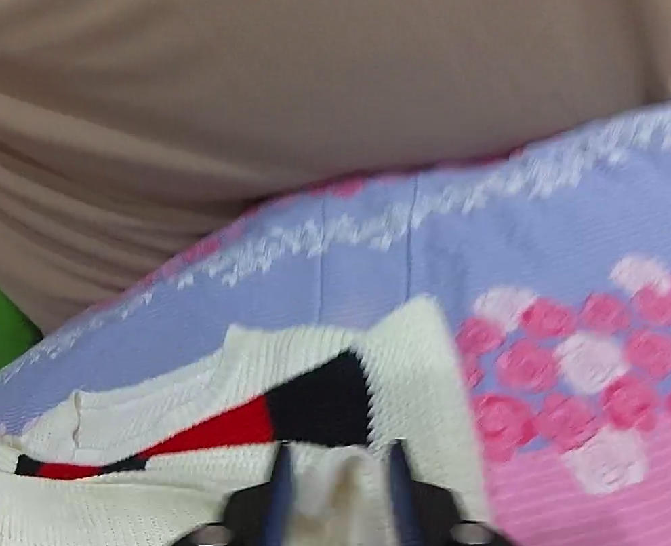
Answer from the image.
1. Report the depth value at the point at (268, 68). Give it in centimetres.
Looks like 36.9 centimeters.
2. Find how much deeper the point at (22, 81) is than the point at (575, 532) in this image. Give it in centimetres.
The point at (22, 81) is farther by 23.5 centimeters.
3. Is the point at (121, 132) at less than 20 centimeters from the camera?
nope
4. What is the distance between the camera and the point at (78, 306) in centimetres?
Roughly 62.6 centimeters.
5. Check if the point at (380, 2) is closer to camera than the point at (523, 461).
nope
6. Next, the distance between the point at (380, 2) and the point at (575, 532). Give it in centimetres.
My estimate is 40.9 centimeters.
